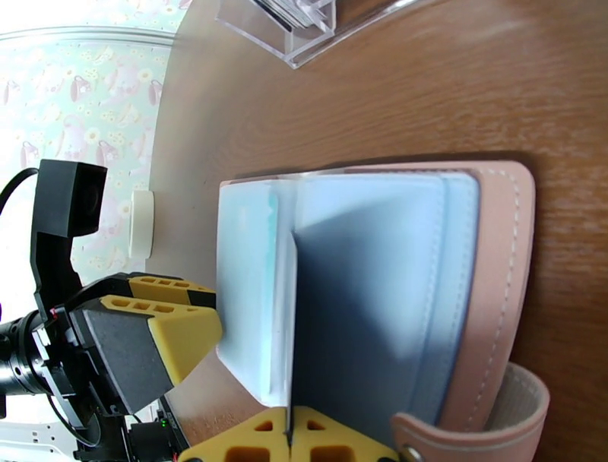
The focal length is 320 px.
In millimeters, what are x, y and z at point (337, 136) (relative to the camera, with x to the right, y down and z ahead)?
(14, -41, 108)

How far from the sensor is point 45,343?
115mm

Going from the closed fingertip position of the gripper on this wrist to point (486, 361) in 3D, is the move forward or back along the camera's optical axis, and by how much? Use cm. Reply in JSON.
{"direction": "back", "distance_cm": 3.3}

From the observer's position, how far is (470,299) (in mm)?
62

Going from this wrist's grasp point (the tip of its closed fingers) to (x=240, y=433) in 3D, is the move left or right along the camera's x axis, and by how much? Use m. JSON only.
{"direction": "left", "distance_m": 0.017}

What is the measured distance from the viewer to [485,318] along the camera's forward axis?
58 millimetres

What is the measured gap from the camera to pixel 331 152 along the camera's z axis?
111mm

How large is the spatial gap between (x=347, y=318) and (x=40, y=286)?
16.2 cm

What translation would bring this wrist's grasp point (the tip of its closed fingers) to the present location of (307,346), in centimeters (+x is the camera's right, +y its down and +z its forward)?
(0.1, -1.7, 1.7)

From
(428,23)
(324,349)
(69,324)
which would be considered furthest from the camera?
(69,324)

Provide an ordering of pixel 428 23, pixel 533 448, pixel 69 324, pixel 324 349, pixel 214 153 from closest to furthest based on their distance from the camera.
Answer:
pixel 533 448, pixel 428 23, pixel 324 349, pixel 69 324, pixel 214 153

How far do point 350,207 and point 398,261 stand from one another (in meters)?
0.023

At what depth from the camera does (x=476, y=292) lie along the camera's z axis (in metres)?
0.061

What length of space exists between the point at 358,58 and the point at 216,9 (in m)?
0.298

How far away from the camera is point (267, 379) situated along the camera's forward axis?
122 millimetres

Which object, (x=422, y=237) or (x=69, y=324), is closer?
(x=422, y=237)

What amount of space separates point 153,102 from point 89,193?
1.925ft

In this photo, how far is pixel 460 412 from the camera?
0.199 ft

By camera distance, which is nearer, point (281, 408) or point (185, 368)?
point (281, 408)

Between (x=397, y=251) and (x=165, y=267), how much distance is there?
1.186 feet

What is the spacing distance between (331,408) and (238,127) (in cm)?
16.3

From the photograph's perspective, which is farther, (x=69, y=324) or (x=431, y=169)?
(x=69, y=324)

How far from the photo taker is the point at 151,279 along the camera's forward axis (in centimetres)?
19.1

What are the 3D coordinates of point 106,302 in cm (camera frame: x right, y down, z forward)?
(-9.5, 2.5, 13.6)

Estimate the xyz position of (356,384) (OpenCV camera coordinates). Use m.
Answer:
(0.017, 0.039, 0.088)

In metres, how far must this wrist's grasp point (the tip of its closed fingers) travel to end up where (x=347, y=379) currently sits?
0.016

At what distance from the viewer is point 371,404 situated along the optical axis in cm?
8.3
